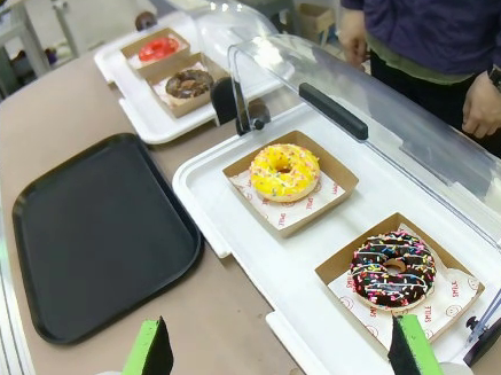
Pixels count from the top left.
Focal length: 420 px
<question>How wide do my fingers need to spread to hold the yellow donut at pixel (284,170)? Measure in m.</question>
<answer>Approximately 0.094 meters.</answer>
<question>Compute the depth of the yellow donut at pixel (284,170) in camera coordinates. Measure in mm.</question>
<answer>About 584 millimeters from the camera.</answer>
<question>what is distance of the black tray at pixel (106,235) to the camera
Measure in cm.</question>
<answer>It's 58.9 centimeters away.</answer>
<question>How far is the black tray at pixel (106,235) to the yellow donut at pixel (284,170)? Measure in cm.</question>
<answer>My estimate is 29.0 centimeters.</answer>
